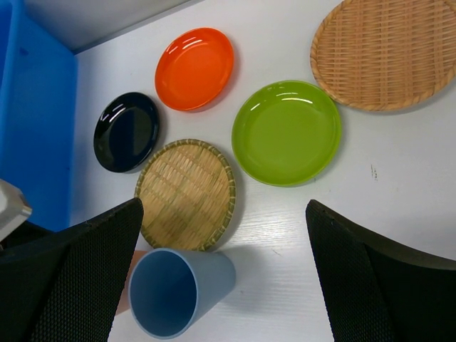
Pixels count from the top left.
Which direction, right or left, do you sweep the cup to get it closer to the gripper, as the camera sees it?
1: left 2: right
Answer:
2
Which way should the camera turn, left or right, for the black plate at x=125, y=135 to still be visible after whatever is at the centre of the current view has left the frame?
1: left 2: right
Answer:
1
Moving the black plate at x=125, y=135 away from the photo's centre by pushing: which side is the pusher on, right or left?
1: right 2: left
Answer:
1
